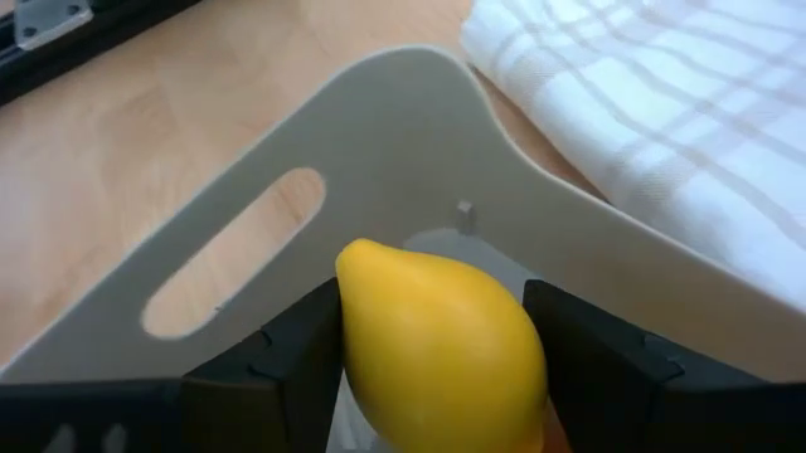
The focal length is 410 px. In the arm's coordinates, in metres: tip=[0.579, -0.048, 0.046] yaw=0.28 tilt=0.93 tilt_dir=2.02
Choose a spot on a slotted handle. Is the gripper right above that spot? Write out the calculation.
Slotted handle: at (233, 252)
Spot straight below the gripper: (444, 301)
Error right in the picture ≈ -0.091 m
Error up in the picture ≈ 0.041 m
Picture right, in the arm's axes = (cos(yaw), sin(yaw)) = (cos(0.28), sin(0.28)) = (0.961, 0.276)
Picture up, in the arm's axes = (-sin(yaw), cos(yaw)) = (-0.276, 0.961)
Move = error right · picture right + error up · picture up = -0.091 · (0.961, 0.276) + 0.041 · (-0.276, 0.961) = (-0.099, 0.014) m
Target = tip + move = (0.579, -0.048) + (-0.099, 0.014) = (0.480, -0.034) m
Distance to move = √((-0.099)² + 0.014²) = 0.100 m
Lined up (within 0.02 m)? 0.100 ≥ 0.02, so no
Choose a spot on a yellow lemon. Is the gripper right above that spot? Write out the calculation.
Yellow lemon: at (433, 340)
Spot straight below the gripper: (444, 301)
Error right in the picture ≈ 0.001 m
Error up in the picture ≈ -0.019 m
Picture right, in the arm's axes = (cos(yaw), sin(yaw)) = (cos(0.28), sin(0.28)) = (0.961, 0.276)
Picture up, in the arm's axes = (-sin(yaw), cos(yaw)) = (-0.276, 0.961)
Move = error right · picture right + error up · picture up = 0.001 · (0.961, 0.276) + (-0.019) · (-0.276, 0.961) = (0.006, -0.018) m
Target = tip + move = (0.579, -0.048) + (0.006, -0.018) = (0.585, -0.066) m
Distance to move = √(0.006² + (-0.018)²) = 0.019 m
Lined up (within 0.02 m)? 0.019 < 0.02, so yes
